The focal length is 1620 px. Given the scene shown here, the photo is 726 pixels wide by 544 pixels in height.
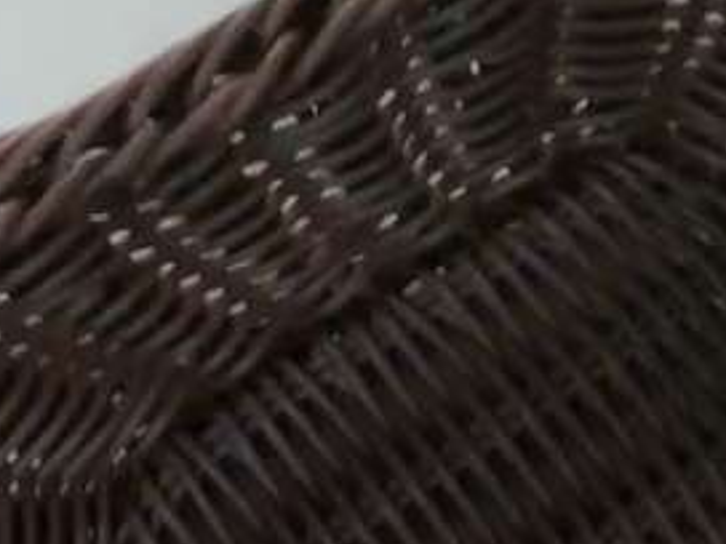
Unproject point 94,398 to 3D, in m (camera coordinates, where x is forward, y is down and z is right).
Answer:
(0.257, 0.020, -0.042)

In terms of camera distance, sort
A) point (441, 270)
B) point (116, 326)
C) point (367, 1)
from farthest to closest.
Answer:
point (441, 270) > point (116, 326) > point (367, 1)

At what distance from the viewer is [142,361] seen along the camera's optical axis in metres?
0.26

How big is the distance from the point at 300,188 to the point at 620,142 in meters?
0.06

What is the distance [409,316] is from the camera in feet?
0.88

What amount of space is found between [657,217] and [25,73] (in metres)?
0.12

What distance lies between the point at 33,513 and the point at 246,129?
0.07m

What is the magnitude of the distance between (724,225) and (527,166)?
34 millimetres

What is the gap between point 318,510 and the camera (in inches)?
10.45

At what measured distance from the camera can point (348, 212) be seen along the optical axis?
258mm

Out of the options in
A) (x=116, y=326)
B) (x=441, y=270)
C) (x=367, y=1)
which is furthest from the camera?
(x=441, y=270)

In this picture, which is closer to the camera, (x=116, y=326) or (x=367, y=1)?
(x=367, y=1)

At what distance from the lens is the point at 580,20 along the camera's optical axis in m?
0.25

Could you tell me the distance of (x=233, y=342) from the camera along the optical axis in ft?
0.86

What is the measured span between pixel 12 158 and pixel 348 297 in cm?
6.1

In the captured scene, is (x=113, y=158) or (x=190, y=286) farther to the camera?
(x=190, y=286)

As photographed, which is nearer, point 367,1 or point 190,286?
point 367,1

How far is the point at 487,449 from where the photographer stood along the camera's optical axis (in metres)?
0.27

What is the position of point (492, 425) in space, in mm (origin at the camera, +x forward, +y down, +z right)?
(265, 25, 21)

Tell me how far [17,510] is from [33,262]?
0.05 meters

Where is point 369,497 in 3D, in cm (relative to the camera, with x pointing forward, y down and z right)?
(26.5, 3.7, 0.1)

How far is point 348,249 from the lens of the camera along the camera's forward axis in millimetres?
262

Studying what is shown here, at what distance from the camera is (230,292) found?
0.843ft
